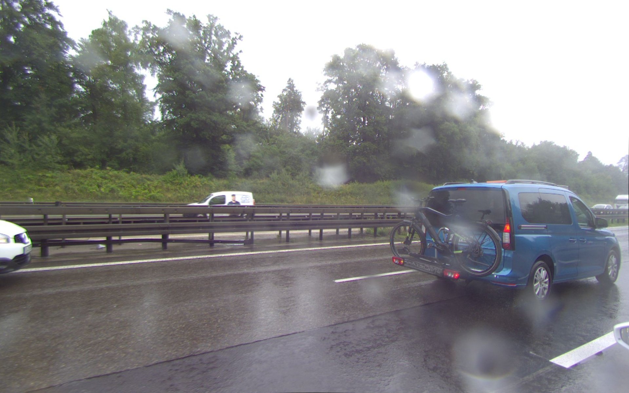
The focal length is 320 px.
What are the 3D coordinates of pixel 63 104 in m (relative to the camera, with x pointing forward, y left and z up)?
(39.13, 30.80, 11.02)

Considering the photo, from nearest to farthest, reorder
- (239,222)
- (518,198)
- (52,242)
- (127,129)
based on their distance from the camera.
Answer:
(518,198) < (52,242) < (239,222) < (127,129)

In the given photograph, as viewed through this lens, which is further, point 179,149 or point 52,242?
point 179,149

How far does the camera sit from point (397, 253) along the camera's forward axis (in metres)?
5.11

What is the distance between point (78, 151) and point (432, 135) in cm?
5243

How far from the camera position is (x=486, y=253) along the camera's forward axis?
13.7 ft

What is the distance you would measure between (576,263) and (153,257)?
31.4 ft

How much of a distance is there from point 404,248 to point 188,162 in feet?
142

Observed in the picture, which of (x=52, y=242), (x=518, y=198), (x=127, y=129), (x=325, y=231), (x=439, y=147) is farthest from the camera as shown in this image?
(x=439, y=147)

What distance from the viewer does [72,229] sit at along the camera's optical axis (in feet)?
25.9

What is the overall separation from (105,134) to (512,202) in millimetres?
44301

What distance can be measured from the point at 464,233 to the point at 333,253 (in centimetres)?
796

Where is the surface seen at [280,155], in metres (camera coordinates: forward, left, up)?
(53.24, 6.02, 6.97)

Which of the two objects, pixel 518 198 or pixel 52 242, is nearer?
pixel 518 198

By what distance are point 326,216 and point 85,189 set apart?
26696mm

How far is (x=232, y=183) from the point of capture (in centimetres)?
3753

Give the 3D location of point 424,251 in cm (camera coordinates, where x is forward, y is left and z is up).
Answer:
(487, -163, -77)

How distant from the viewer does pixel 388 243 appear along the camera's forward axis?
18.0ft

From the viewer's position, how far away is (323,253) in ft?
38.0

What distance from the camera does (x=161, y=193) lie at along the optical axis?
106ft

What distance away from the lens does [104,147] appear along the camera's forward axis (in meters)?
38.3

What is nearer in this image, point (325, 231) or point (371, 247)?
point (371, 247)

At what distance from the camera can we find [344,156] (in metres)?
51.9
